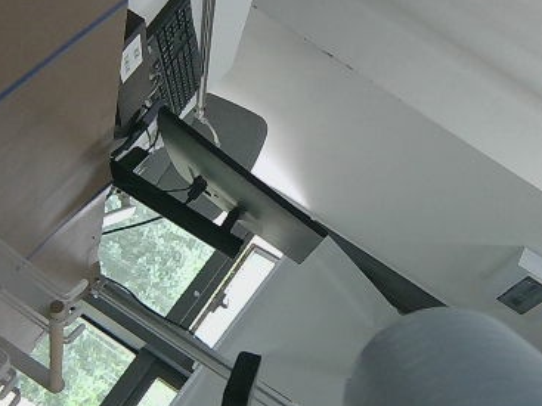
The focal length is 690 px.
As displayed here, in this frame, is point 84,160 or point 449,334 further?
point 84,160

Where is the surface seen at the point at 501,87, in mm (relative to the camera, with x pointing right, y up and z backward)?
(849, 424, -2476)

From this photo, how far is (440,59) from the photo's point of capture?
2.48 meters

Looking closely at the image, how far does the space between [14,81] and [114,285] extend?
2.606ft

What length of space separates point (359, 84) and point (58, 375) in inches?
71.00

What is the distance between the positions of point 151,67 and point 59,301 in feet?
2.24

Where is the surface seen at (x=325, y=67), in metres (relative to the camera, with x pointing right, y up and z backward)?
(0.196, 0.487, -2.431)

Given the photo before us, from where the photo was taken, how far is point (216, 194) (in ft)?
4.20

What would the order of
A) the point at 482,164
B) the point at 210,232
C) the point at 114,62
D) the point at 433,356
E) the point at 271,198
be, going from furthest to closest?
the point at 482,164 > the point at 210,232 > the point at 271,198 > the point at 114,62 > the point at 433,356

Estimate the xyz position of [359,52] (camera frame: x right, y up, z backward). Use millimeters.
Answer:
(316, 537, -2413)

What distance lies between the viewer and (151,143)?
1543 millimetres

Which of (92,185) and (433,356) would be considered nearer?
(433,356)

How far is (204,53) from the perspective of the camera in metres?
1.51

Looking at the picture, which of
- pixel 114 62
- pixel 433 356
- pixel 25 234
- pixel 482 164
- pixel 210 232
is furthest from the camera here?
pixel 482 164

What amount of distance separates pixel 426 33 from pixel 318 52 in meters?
0.44

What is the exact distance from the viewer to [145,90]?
1.15 meters

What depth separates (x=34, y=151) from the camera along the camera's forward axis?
82.1cm

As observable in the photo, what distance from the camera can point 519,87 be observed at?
2450mm

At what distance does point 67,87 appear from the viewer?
792mm

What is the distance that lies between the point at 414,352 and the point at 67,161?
2.489 ft

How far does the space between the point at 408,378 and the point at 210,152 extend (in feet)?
2.70

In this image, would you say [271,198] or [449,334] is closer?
[449,334]

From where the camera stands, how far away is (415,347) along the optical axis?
25.3 cm
